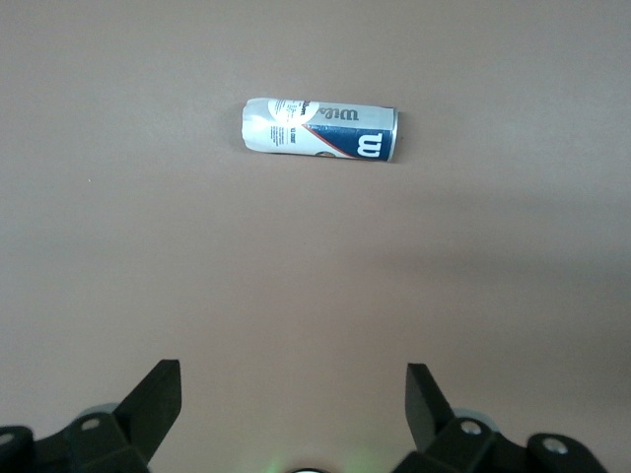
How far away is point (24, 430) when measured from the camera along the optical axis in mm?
94

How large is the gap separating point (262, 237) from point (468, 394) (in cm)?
44.2

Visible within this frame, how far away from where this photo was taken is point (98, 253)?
2.094ft

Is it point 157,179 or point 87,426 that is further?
point 157,179

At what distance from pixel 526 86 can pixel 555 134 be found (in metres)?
0.083

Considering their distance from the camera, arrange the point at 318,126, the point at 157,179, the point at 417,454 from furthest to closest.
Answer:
1. the point at 157,179
2. the point at 318,126
3. the point at 417,454

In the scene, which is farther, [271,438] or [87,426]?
[271,438]

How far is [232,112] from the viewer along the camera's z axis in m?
0.575

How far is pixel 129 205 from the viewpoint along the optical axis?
616 mm

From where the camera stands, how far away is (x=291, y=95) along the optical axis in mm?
565

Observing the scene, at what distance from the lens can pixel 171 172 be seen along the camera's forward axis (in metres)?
0.600

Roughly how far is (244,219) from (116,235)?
8.56 inches

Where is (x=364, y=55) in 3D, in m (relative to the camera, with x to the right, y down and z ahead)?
(0.066, -0.267, 0.548)

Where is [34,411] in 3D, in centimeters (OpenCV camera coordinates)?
(-53.9, 32.3, 71.8)

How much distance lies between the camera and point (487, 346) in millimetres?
633

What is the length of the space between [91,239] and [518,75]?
0.711m

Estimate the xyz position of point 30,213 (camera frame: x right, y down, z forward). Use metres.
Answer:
(-0.480, -0.045, 0.629)

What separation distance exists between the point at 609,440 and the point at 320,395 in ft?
1.646

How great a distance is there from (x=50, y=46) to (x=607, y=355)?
1.001 metres

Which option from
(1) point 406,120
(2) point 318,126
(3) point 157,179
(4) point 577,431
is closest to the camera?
(2) point 318,126

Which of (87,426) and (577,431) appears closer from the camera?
(87,426)

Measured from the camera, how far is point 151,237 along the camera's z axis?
62.6 cm

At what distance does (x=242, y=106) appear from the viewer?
572 mm
